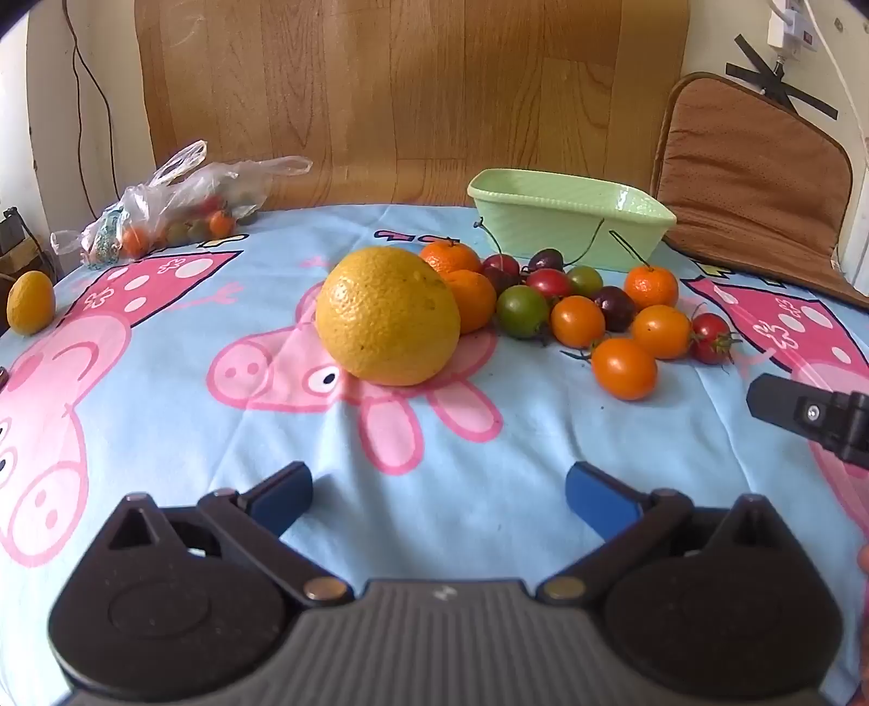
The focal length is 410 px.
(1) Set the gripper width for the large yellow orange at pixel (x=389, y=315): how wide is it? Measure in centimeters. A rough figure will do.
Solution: It measures about 7 centimeters.
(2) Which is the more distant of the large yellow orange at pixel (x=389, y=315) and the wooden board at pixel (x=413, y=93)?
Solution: The wooden board, I'd say.
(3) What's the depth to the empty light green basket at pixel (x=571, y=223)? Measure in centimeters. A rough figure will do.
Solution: Maybe 28 centimeters.
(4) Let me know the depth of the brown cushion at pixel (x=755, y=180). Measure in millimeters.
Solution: I'd estimate 382 millimeters.
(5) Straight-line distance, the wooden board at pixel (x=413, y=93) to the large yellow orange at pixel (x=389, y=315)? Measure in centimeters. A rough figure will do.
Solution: Close to 40 centimeters.
